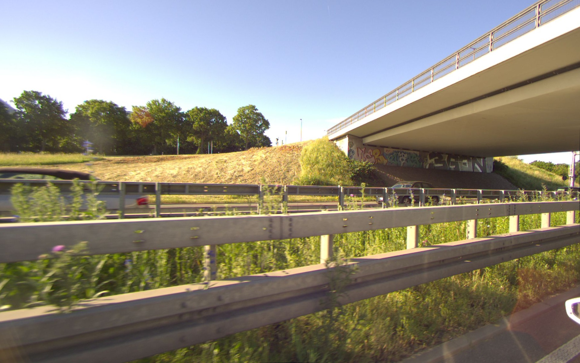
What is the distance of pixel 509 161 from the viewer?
64412mm

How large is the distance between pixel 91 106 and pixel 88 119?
107 inches

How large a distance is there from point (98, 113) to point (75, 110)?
7.50 metres

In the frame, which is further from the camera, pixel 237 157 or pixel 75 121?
pixel 75 121

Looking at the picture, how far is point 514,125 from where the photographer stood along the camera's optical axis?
71.9ft

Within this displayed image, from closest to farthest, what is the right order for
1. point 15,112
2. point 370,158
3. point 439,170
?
point 370,158 < point 439,170 < point 15,112

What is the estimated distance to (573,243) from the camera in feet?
20.3

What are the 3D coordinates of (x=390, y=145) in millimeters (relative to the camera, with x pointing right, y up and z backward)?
(13027, 4902, -39624)

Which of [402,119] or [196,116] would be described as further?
[196,116]

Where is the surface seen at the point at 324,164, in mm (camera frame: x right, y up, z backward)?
(3318, 1911, -30829)

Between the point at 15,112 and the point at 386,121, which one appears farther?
the point at 15,112

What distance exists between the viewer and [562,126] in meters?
21.6

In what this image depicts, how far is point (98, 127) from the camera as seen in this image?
65111 mm

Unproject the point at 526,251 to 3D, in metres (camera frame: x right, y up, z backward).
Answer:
(3.43, -0.95, -4.35)

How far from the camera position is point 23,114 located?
63.1 metres

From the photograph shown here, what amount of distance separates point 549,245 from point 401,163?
3738 centimetres

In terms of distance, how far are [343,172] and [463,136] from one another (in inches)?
467

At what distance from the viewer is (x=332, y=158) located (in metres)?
32.5

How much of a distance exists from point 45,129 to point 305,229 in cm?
8554

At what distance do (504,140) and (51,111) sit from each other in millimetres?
85172

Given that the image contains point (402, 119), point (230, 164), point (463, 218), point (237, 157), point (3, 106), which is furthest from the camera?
point (3, 106)

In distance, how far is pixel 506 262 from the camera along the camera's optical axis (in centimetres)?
450

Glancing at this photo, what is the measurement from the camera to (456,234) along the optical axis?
5.27 m
